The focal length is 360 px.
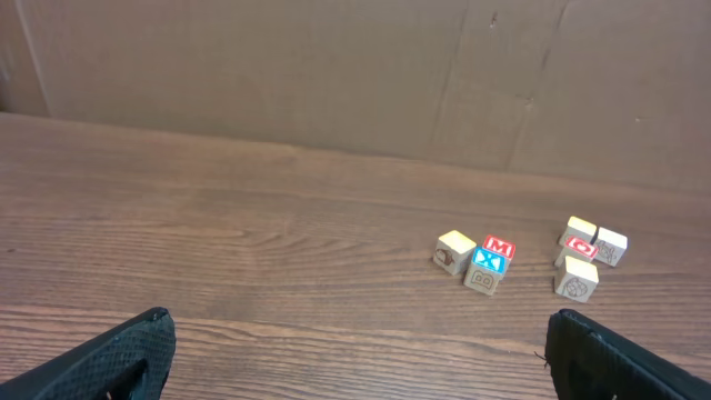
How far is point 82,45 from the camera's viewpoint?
0.538m

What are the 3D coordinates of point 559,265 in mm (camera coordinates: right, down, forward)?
(230, 73, 408)

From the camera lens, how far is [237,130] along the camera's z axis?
1.981ft

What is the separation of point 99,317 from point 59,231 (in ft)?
0.430

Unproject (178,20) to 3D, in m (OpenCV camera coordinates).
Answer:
(-0.259, -0.262, 0.519)

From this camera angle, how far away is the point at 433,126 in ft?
1.975

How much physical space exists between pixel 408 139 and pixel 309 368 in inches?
17.14

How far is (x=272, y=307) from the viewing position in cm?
30.3

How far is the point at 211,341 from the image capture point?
0.877 feet

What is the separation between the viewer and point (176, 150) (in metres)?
0.526

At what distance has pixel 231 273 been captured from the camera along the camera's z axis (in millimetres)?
329

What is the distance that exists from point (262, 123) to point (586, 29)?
51.8cm

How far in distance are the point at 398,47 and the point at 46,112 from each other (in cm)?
58.4

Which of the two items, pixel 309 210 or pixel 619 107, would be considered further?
pixel 619 107

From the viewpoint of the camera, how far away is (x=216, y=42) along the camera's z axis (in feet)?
1.753

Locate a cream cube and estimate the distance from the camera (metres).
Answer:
[456, 252], 0.361 metres

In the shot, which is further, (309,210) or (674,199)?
(674,199)

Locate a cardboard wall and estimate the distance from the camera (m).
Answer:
(334, 78), 0.560 m

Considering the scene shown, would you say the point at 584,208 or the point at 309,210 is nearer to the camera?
the point at 309,210
